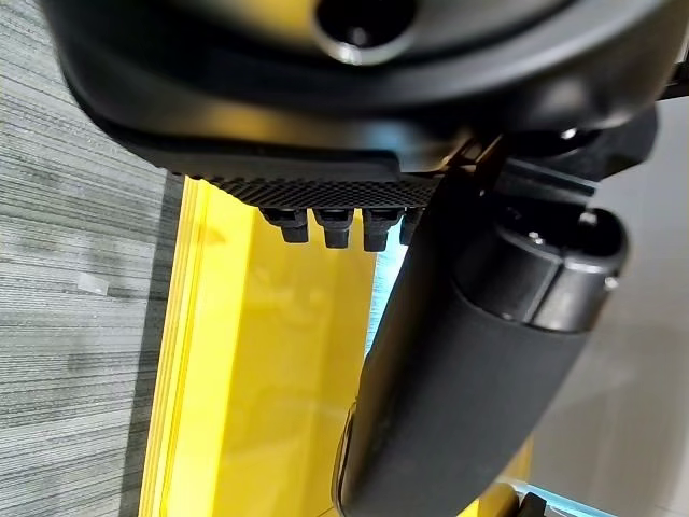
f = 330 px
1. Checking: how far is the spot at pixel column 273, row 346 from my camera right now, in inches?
The spot at pixel column 273, row 346 sits about 22.9 in away.
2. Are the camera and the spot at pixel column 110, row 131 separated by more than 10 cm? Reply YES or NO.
NO
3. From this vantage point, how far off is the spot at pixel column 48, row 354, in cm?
Around 48.4 cm.
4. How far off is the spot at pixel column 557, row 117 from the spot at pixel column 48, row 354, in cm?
67.6 cm or so.
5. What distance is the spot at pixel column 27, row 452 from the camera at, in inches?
The depth is 18.6 in.
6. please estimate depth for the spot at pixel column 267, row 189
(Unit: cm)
The spot at pixel column 267, row 189 sits about 9.0 cm away.
